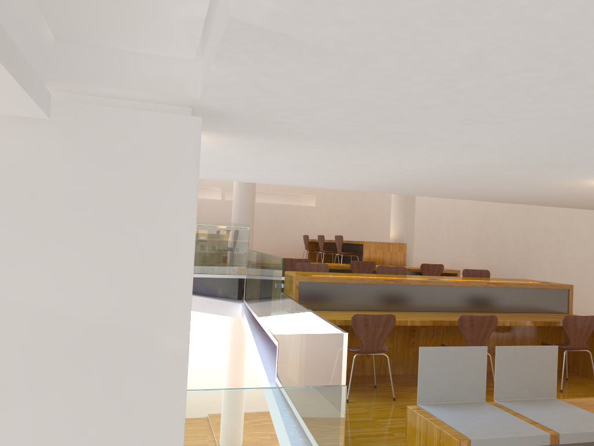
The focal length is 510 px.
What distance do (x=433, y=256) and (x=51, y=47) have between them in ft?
35.1

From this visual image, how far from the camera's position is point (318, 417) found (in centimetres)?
270

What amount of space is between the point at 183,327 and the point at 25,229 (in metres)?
0.39

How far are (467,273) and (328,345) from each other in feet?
12.2

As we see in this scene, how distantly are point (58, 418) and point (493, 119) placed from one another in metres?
1.16

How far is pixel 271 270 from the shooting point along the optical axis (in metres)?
5.39

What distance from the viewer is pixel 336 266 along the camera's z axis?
742cm

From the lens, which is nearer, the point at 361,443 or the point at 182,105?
the point at 182,105

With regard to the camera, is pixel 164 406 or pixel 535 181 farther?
pixel 535 181

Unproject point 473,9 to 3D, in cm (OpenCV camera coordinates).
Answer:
(22, -27, 65)

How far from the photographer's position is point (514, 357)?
316cm

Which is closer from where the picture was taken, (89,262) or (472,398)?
(89,262)

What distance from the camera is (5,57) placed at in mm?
725

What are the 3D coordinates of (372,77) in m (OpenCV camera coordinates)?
(0.14, -0.26, 0.93)

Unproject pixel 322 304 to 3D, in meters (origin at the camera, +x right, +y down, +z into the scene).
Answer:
(0.24, 0.77, 4.85)

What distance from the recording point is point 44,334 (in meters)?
1.08

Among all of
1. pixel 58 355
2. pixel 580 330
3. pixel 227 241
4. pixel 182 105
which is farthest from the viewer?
pixel 227 241

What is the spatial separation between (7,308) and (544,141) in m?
1.37

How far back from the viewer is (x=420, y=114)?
1171 mm

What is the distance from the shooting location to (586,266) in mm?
7220

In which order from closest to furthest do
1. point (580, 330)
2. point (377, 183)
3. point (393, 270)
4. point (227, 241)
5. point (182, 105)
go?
point (182, 105)
point (377, 183)
point (580, 330)
point (393, 270)
point (227, 241)

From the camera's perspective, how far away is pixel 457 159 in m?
1.75

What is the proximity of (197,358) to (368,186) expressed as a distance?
9416mm
